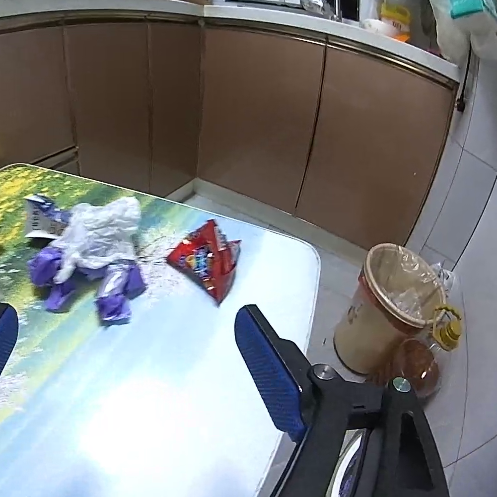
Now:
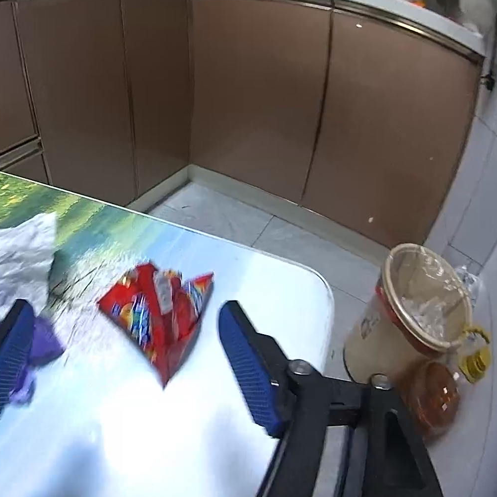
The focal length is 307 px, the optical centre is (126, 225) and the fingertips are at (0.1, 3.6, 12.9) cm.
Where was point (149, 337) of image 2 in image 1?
[207, 273]
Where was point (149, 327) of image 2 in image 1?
[208, 266]
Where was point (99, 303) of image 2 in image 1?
[167, 258]
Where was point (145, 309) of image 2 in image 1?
[204, 254]
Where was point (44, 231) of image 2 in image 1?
[131, 207]
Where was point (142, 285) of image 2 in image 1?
[204, 237]
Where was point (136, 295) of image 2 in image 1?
[197, 247]
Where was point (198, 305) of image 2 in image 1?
[234, 256]
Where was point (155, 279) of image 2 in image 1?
[215, 229]
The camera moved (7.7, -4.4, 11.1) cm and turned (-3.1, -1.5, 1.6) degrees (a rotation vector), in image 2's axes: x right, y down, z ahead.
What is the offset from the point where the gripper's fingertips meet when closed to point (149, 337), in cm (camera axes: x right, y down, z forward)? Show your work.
Same point in image 1: (207, 273)
Lens distortion: small
Corrected for the turn = (207, 273) rotated by (3.1, 1.5, -1.6) degrees = (216, 254)
Shift in y = 254 − 337 = -83 px
Pixels from centre = 254 − 225 = 29 px
Depth = (focal length × move down − pixels from centre × move ahead) ÷ shift = (307 × (-4.4) − 29 × 11.1) ÷ (-83) = (-1350.8 − 321.9) ÷ (-83) = -1672.7 ÷ (-83) = 20.2 cm
Right of the camera ≈ 1.6 cm
Down from the camera ≈ 7.7 cm
Offset = (right, down, depth) − fingertips = (1.6, 7.7, 20.2) − (0.1, 3.6, 12.9) = (1.5, 4.1, 7.3) cm
Between the fingers? no
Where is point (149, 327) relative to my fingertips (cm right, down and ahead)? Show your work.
Same point in image 1: (208, 266)
Lens distortion: small
Corrected for the turn = (208, 266) rotated by (3.1, 1.5, -1.6) degrees = (217, 247)
Shift in y = 247 − 327 = -80 px
Pixels from centre = 247 − 225 = 22 px
Depth = (focal length × move down − pixels from centre × move ahead) ÷ shift = (307 × (-4.4) − 22 × 11.1) ÷ (-80) = (-1350.8 − 244.2) ÷ (-80) = -1595 ÷ (-80) = 19.9 cm
Right of the camera ≈ 1.6 cm
Down from the camera ≈ 6.9 cm
Offset = (right, down, depth) − fingertips = (1.6, 6.9, 19.9) − (0.1, 3.6, 12.9) = (1.5, 3.3, 7.0) cm
Between the fingers? no
